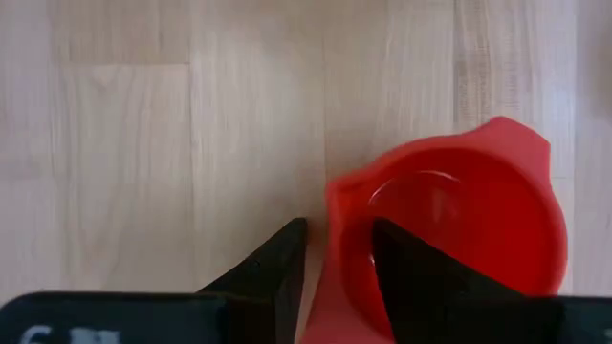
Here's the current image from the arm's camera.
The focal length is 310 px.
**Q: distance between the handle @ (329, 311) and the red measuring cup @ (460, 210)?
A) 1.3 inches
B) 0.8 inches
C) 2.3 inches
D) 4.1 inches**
C) 2.3 inches

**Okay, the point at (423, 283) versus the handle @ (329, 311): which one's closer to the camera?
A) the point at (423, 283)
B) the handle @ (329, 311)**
A) the point at (423, 283)

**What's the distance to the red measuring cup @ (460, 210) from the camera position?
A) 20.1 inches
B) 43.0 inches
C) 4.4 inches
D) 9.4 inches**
C) 4.4 inches

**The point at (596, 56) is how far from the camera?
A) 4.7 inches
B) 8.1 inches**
A) 4.7 inches

